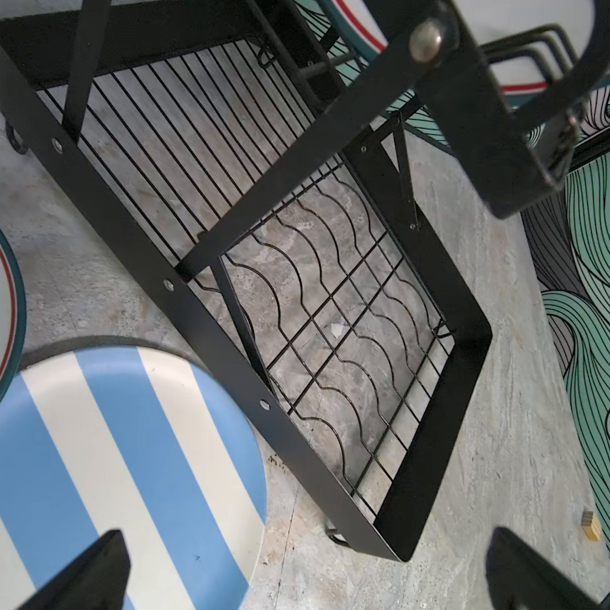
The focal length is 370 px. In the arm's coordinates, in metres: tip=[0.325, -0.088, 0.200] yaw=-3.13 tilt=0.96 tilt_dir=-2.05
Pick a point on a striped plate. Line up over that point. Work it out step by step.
Striped plate: at (114, 442)
Spot straight below the gripper: (140, 504)
Error right in the image ≈ -0.021 m
Error up in the image ≈ 0.035 m
Image right, in the arm's axes = (cos(yaw), sin(yaw)) = (cos(-3.13), sin(-3.13)) = (-1.000, -0.012)
Image up, in the arm's axes = (-sin(yaw), cos(yaw)) = (0.012, -1.000)
Move = error right * image right + error up * image up = -0.021 * (-1.000, -0.012) + 0.035 * (0.012, -1.000) = (0.021, -0.035) m
Target = tip + move = (0.325, -0.088) + (0.021, -0.035) = (0.346, -0.123) m
Length of the move = sqrt(0.021^2 + (-0.035)^2) = 0.041 m
Lined up to begin with (within 0.02 m)? 0.041 >= 0.02, so no
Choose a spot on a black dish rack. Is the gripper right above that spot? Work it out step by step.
Black dish rack: at (184, 108)
Spot straight below the gripper: (140, 504)
Error right in the image ≈ -0.008 m (measured parallel to the ground, though from here the point appears right of the landing spot)
Error up in the image ≈ 0.301 m
Image right, in the arm's axes = (cos(yaw), sin(yaw)) = (cos(-3.13), sin(-3.13)) = (-1.000, -0.012)
Image up, in the arm's axes = (-sin(yaw), cos(yaw)) = (0.012, -1.000)
Move = error right * image right + error up * image up = -0.008 * (-1.000, -0.012) + 0.301 * (0.012, -1.000) = (0.012, -0.301) m
Target = tip + move = (0.325, -0.088) + (0.012, -0.301) = (0.337, -0.389) m
Length of the move = sqrt(0.012^2 + (-0.301)^2) = 0.301 m
Lined up (within 0.02 m)? 0.301 >= 0.02, so no
